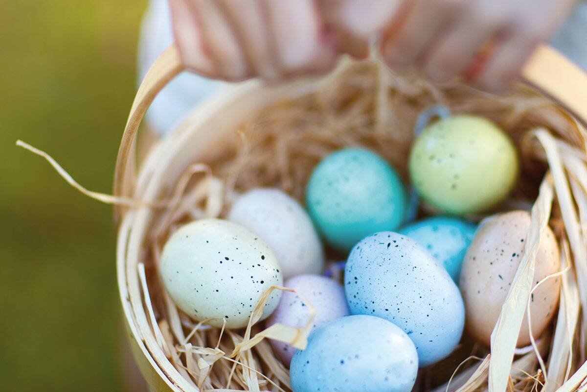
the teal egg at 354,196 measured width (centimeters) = 4.5
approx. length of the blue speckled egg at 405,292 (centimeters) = 5.6
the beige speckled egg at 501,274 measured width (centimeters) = 4.0
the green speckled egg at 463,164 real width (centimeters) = 4.5
